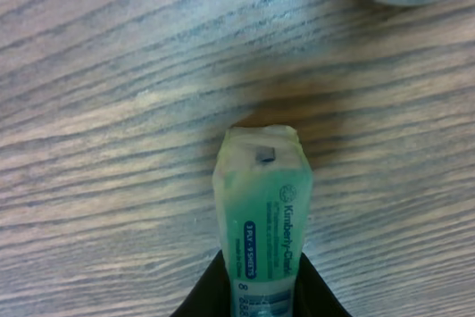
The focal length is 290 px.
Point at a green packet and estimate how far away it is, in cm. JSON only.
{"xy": [262, 179], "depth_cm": 6.6}
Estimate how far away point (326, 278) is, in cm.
13.6
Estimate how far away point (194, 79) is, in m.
0.109
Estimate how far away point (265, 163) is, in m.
0.068
